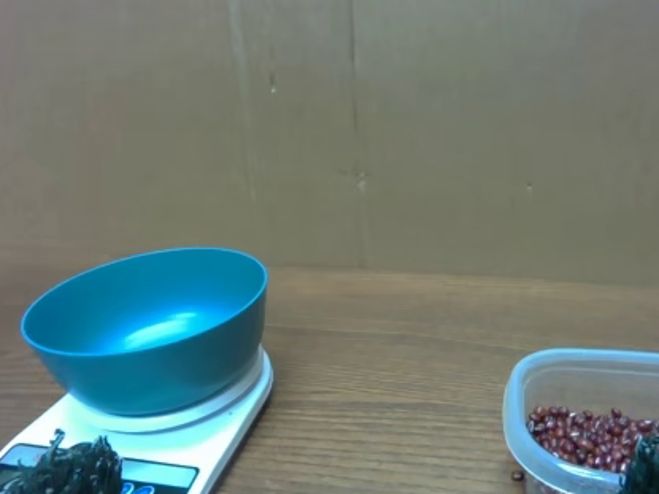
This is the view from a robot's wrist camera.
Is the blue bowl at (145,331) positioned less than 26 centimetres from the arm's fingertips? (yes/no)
No.
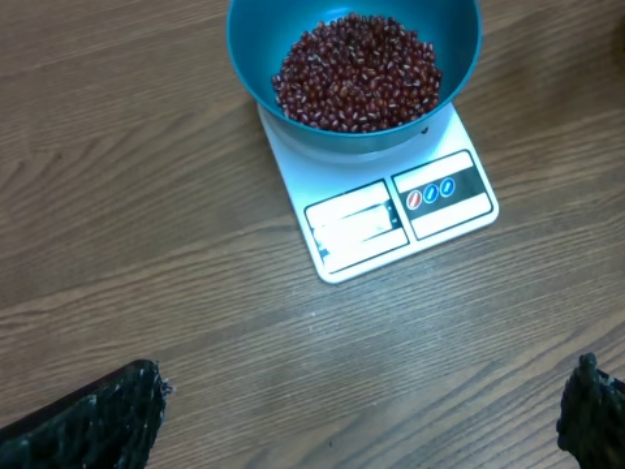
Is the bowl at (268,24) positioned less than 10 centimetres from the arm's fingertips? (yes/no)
No.
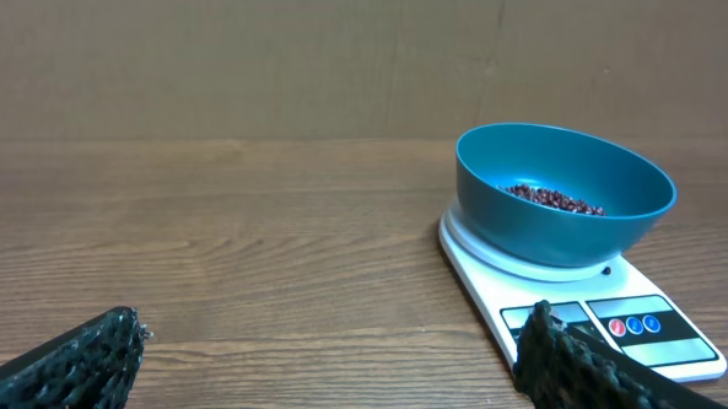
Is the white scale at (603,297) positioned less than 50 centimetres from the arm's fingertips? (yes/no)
Yes.
